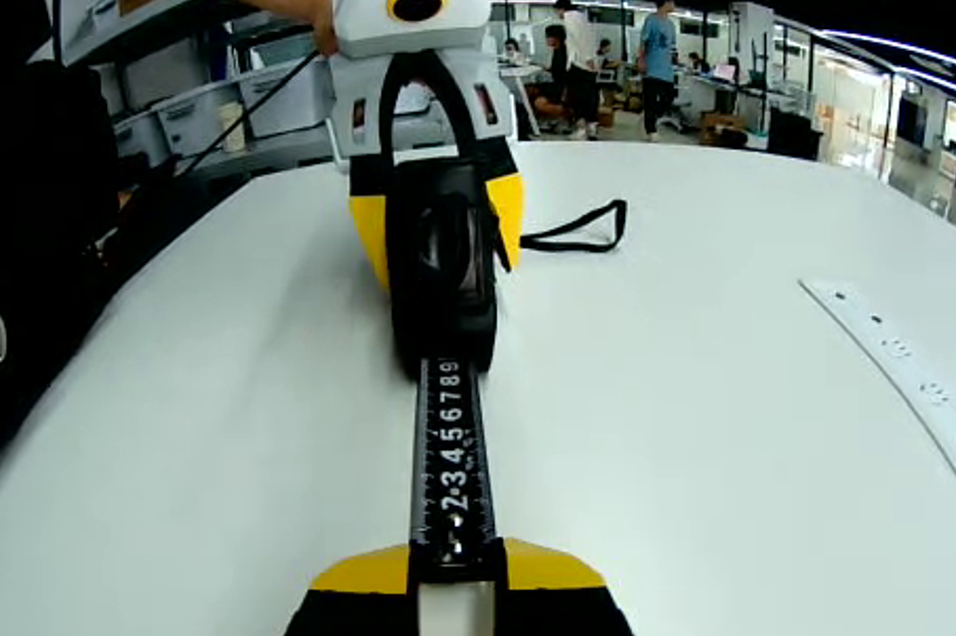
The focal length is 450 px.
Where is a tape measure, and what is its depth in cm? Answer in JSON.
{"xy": [457, 550], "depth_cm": 11.8}
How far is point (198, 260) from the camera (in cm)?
35.5
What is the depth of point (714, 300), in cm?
23.7
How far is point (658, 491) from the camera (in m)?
0.141
